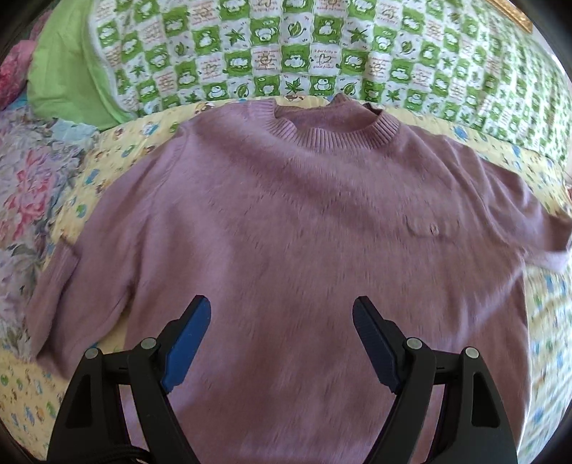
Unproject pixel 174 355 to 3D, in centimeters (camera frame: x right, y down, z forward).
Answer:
(-4.0, 4.4, 6.2)

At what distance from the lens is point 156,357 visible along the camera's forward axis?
59 mm

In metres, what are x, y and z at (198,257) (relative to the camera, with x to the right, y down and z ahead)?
(-0.078, 0.023, 0.184)

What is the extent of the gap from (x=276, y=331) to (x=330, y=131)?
25.2 cm

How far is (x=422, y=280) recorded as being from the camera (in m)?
0.177

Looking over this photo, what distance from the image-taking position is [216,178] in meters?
0.240

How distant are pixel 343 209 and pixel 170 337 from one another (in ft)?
0.605

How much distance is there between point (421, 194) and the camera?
223 millimetres

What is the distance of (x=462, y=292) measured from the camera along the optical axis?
0.166 m

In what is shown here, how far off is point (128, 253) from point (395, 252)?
0.908ft

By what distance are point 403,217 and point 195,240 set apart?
20.9cm

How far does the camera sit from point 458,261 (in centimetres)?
18.4

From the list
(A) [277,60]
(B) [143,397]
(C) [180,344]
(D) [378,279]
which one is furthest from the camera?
(A) [277,60]

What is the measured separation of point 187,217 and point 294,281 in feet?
0.409

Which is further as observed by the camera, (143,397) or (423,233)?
(423,233)

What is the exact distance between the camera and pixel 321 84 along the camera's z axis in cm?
27.9

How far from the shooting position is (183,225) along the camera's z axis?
0.203 meters

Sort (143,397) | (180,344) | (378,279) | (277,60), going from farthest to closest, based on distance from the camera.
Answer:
(277,60)
(378,279)
(180,344)
(143,397)

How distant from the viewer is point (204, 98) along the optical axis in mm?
331

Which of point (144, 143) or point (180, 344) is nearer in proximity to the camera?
point (180, 344)

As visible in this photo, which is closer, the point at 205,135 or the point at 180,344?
the point at 180,344

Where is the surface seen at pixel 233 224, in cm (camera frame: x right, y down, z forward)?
(-5.1, -0.7, 20.6)

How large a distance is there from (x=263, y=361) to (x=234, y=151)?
0.232 metres
